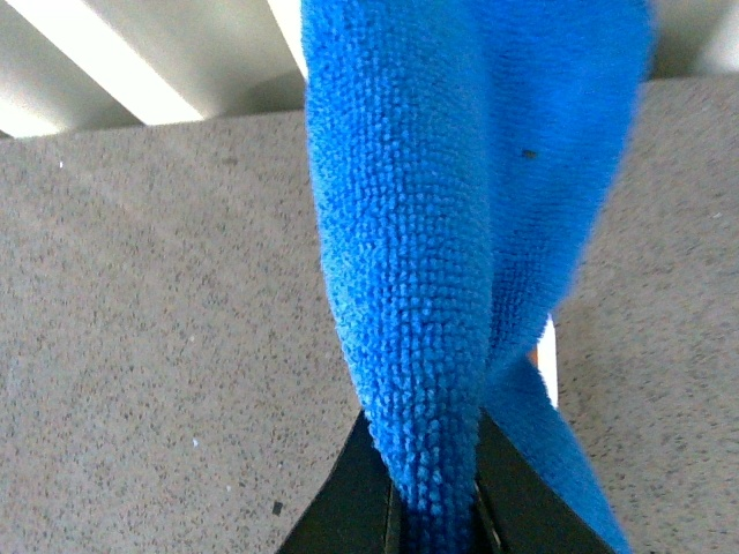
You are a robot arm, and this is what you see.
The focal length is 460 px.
Between point 652,365 and point 641,148, which is at greater depth? Tell me briefly.
Point 641,148 is the farther one.
What's the z-distance of point 664,199 from the camera? Tell me briefly.
About 0.285 m from the camera.
What is the distance between the camera and point 473,519? Tell me briefly.
I'd estimate 0.062 m.
Tell me if point 364,146 is nearer to the camera than 0.1 m.
yes
